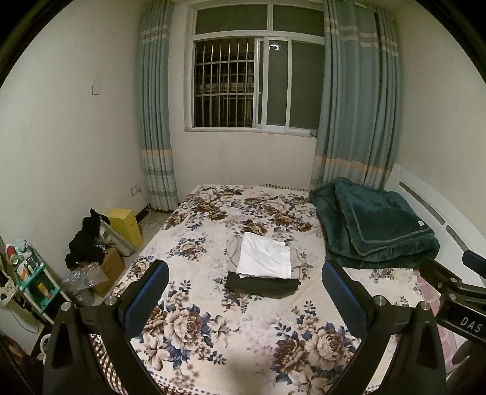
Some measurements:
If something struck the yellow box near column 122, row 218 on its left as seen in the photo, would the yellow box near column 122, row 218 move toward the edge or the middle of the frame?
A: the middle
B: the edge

A

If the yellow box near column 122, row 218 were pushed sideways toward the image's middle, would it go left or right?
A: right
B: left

A

